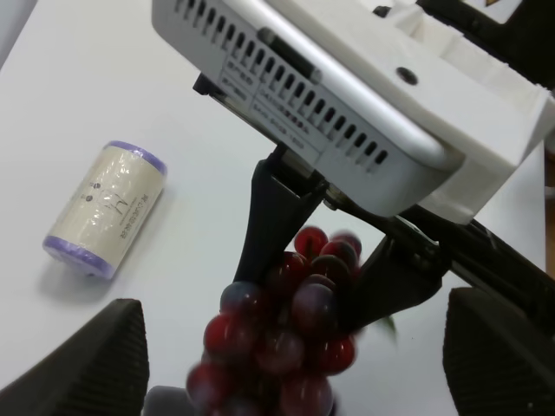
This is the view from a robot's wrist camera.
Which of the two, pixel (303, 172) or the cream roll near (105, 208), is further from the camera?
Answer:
The cream roll near (105, 208).
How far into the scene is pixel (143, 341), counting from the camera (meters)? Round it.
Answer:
About 0.12 m.
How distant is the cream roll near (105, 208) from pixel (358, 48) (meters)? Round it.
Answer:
About 0.39 m.
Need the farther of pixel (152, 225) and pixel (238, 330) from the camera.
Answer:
Pixel (152, 225).
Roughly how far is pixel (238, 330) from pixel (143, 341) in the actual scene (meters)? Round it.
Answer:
About 0.09 m.
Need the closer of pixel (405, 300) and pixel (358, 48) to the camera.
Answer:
Pixel (358, 48).
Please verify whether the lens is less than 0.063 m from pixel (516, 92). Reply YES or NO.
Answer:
NO.
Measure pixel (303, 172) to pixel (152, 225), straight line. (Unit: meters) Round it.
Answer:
About 0.34 m.
